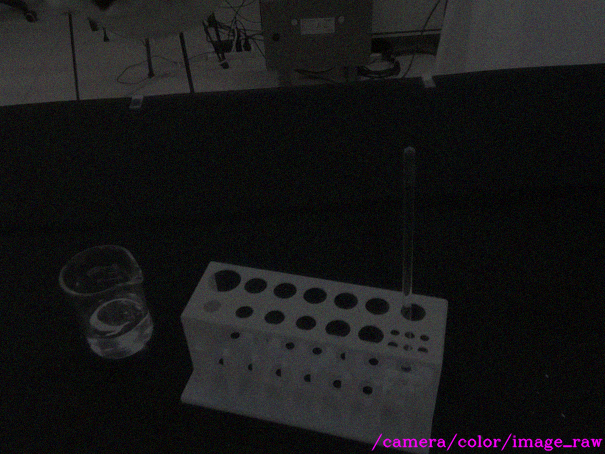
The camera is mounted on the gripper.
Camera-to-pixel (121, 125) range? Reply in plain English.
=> Roughly 36.6 in.
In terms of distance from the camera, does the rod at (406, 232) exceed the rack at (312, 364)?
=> no
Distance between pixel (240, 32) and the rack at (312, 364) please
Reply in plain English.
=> Best guess: 100.9 in.
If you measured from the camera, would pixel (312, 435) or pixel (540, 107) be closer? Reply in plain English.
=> Looks like pixel (312, 435).
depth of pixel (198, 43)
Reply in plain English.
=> Around 114.5 in.
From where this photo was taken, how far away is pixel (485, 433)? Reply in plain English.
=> I'd estimate 20.2 in.
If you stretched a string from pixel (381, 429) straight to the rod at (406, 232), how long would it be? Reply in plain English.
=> It's about 7.3 in.
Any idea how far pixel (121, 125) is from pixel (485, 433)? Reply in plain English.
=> Around 27.8 in.
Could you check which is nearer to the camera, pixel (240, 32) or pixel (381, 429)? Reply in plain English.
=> Pixel (381, 429) sits closer.
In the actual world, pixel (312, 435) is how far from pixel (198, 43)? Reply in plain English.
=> roughly 105.9 in
